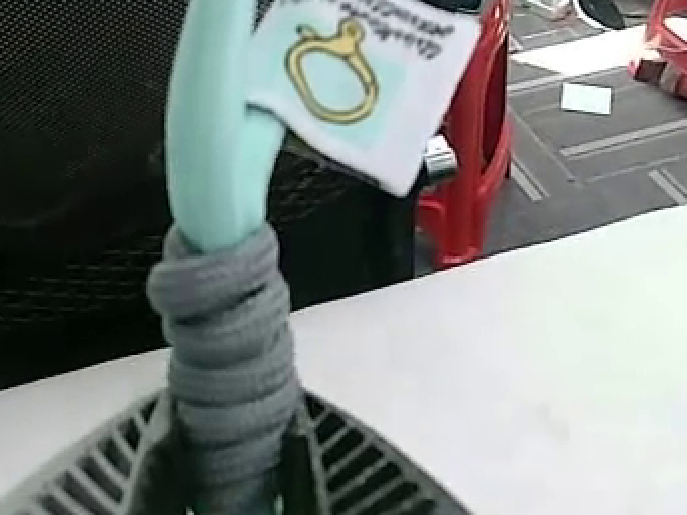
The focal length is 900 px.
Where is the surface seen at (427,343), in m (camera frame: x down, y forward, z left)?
(0.052, 0.555, -0.051)

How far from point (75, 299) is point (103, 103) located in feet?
0.64

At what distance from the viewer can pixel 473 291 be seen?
1.924 ft

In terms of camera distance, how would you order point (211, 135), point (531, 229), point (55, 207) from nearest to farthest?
point (211, 135), point (55, 207), point (531, 229)

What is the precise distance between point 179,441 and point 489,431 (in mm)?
406

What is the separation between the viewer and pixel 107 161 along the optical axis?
67.9 cm

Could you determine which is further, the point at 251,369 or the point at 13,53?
the point at 13,53

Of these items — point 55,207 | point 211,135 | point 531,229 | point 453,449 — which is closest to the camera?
point 211,135

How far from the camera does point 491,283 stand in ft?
1.94

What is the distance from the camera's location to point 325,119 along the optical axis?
0.12 m

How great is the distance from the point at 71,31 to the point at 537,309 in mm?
353

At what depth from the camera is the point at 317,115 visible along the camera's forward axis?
121mm

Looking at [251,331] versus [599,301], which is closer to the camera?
[251,331]

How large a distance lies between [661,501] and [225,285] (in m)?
0.42

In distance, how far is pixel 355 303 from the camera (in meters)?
0.58

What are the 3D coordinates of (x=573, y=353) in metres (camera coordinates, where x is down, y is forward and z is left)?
(0.056, 0.547, -0.134)

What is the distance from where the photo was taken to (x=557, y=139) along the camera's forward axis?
2.07 m

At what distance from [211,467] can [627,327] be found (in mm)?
478

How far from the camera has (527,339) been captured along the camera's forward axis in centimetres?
55.5

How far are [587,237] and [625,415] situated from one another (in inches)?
5.78

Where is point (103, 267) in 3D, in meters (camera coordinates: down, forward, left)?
(0.009, 0.751, 0.203)

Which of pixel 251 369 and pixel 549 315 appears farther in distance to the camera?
pixel 549 315

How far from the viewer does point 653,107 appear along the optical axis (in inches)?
84.51
